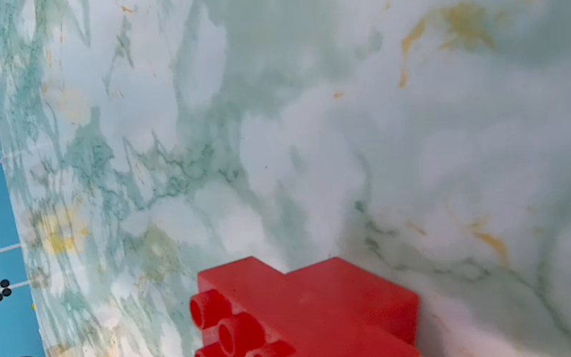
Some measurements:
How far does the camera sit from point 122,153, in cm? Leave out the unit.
25.2

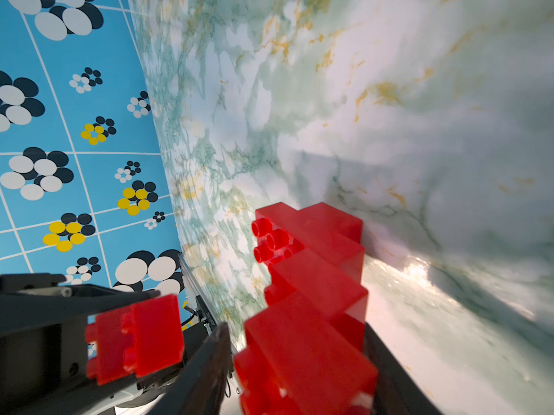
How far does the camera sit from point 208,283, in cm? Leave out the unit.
44.2

